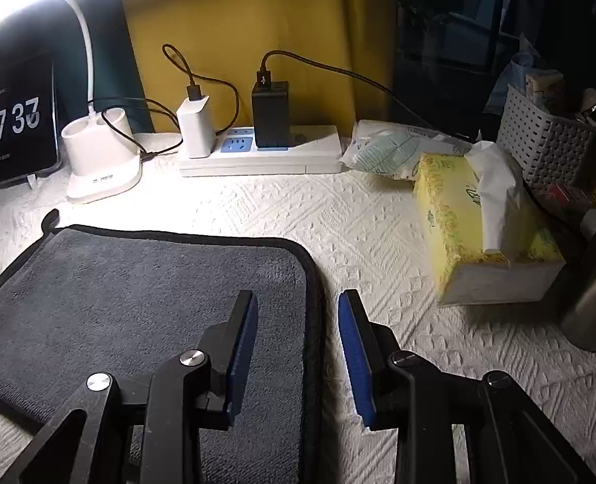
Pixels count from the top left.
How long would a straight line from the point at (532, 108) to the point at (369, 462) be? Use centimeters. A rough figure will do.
About 35cm.
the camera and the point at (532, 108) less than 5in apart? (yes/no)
No
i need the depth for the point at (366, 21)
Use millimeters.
It's roughly 265mm from the lens.
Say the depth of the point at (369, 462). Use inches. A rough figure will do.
Roughly 6in from the viewpoint.
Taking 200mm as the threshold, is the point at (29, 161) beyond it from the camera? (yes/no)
Yes
